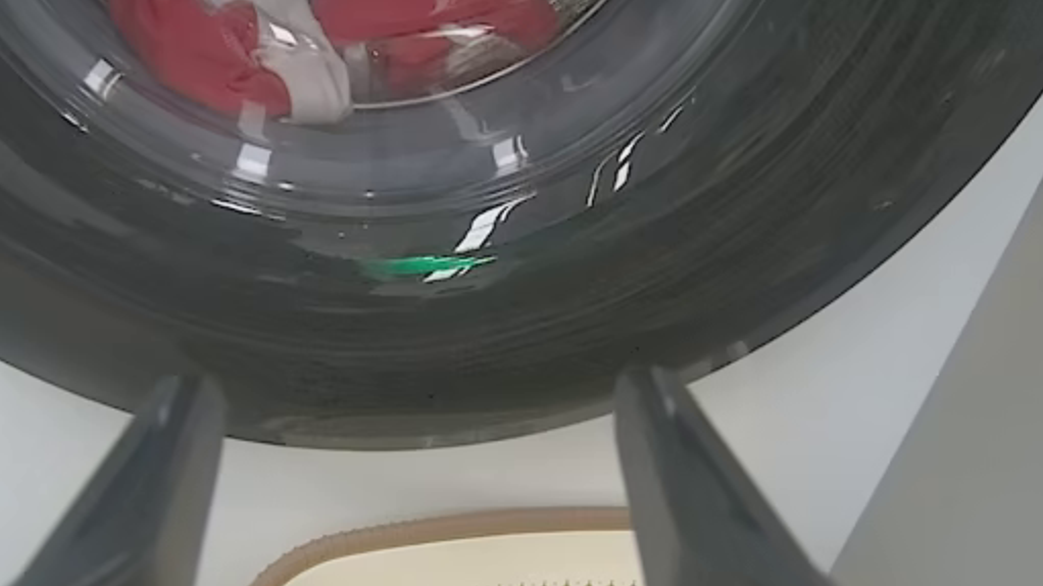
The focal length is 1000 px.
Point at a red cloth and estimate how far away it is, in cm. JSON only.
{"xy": [194, 39], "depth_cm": 40.7}
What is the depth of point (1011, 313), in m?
0.997
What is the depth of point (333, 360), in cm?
40.4
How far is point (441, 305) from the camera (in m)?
0.406
